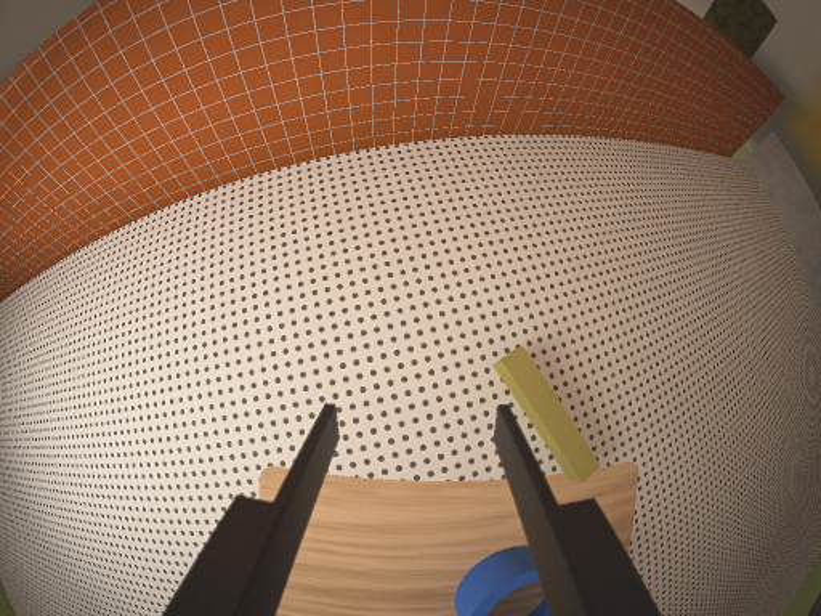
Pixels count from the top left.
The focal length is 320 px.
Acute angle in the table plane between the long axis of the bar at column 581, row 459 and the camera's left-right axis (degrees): 57
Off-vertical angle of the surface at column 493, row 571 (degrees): 0
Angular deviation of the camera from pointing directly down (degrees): 19
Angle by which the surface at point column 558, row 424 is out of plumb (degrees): 90
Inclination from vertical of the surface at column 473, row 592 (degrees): 0
